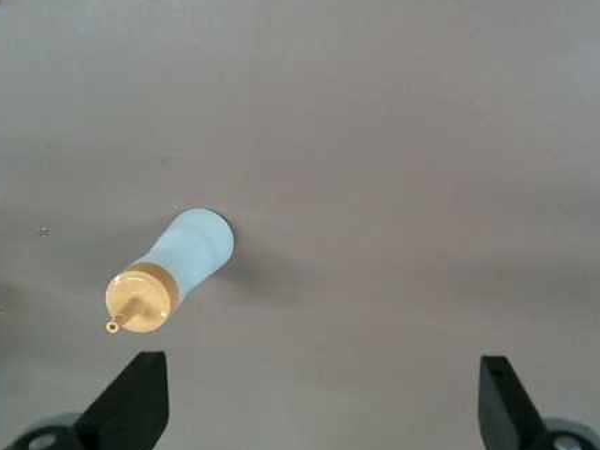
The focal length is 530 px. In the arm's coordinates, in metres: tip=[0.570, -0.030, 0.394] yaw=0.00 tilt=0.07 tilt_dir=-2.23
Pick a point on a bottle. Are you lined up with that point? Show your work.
Bottle: at (143, 295)
Going straight down, the gripper lands at: (364, 166)
Offset right in the picture ≈ -0.169 m
Offset up in the picture ≈ -0.076 m
Picture right, in the arm's axes = (cos(yaw), sin(yaw)) = (cos(0.00), sin(0.00)) = (1.000, 0.000)
Picture up, in the arm's axes = (-sin(yaw), cos(yaw)) = (0.000, 1.000)
Move = offset right × picture right + offset up × picture up = -0.169 × (1.000, 0.000) + (-0.076) × (0.000, 1.000) = (-0.169, -0.076) m
New position = tip + move = (0.570, -0.030) + (-0.169, -0.076) = (0.401, -0.106) m
Length of the move = √((-0.169)² + (-0.076)²) = 0.185 m
Lined up (within 0.02 m)? 0.185 ≥ 0.02, so no
